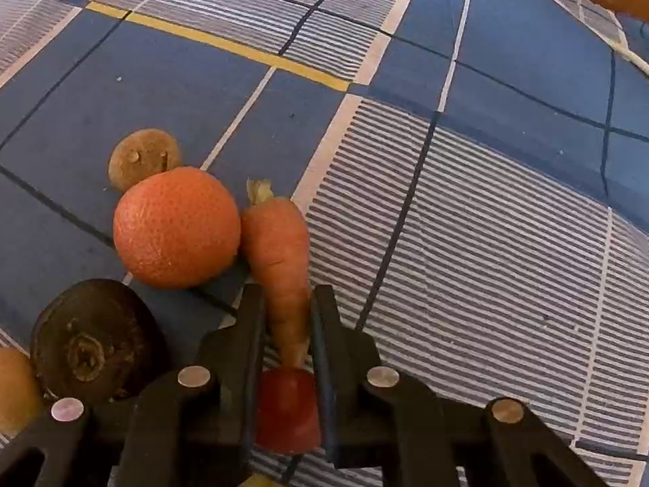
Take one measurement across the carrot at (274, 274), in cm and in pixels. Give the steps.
Actual size ≈ 1.7 cm
Opposite edges: (252, 275), (309, 273)
Apparent size = √((309 − 252)² + (275 − 273)²) = 57 px
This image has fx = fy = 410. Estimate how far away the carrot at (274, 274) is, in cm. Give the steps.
Depth = focal length × actual size / apparent size = 410 × 1.7 / 57 = 12.2 cm
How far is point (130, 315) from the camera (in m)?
0.105
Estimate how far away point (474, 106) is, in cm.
17.5
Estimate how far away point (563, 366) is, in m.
0.114
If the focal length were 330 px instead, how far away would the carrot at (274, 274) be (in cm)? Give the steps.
Depth = focal length × actual size / apparent size = 330 × 1.7 / 57 = 9.8 cm
